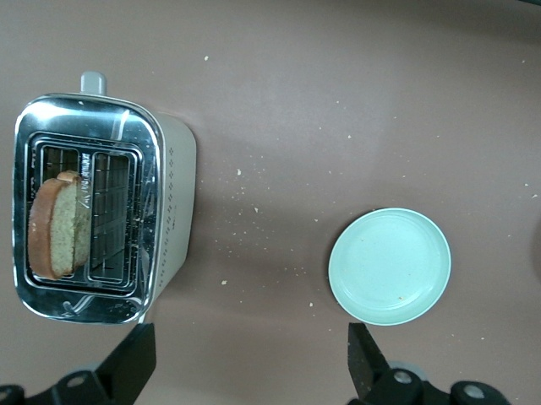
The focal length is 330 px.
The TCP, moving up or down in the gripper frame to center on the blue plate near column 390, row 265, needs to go 69 millimetres down.
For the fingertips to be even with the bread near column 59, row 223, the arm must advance 146 millimetres.
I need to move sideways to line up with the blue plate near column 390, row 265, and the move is 203 millimetres to the right.
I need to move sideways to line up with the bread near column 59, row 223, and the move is 192 millimetres to the left.
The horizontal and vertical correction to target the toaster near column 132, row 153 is 133 millimetres to the left and 100 millimetres up.
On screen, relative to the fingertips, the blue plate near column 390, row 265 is higher.
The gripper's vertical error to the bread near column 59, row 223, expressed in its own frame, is 33 millimetres up.
